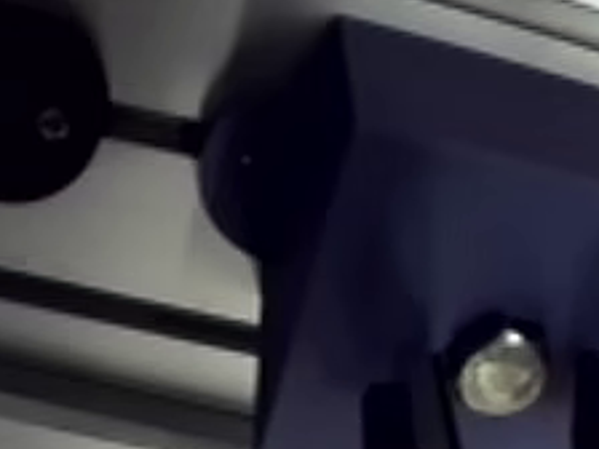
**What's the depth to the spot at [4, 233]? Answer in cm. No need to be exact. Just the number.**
25

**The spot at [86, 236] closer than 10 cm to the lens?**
no

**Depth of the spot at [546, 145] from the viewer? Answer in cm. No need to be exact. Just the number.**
18

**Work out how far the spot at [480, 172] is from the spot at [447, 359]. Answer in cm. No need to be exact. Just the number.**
4

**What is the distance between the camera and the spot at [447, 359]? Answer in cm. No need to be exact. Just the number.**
18

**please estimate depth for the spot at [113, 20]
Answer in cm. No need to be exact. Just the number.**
23

